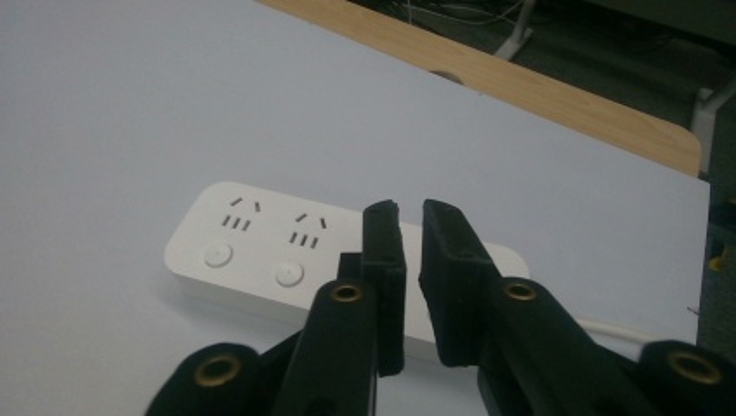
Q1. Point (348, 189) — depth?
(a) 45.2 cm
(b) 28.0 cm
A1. b

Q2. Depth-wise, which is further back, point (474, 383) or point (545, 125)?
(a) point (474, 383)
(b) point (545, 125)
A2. b

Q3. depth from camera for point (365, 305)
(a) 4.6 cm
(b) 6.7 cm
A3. b

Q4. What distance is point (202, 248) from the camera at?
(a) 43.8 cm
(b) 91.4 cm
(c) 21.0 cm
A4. c

